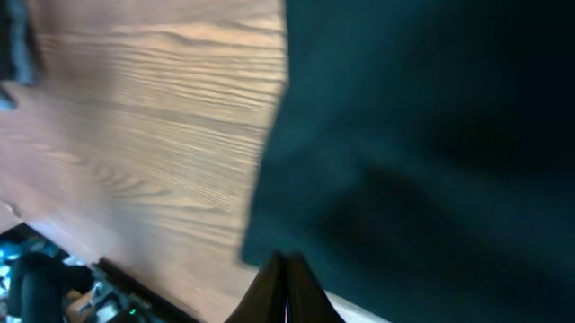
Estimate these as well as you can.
Q1. Report the point-to-point distance between point (390,297) and point (314,294). Use millimeters.
A1. 175

Q2. Tell me how far into the scene point (513,235) sits, measured from the camera. Use millimeters.
A2. 154

Q3. Camera-wise, point (517,90) or point (314,294), which is closer?
A3. point (314,294)

Q4. Depth reading at point (23,80)? Use millimeters.
A4. 356

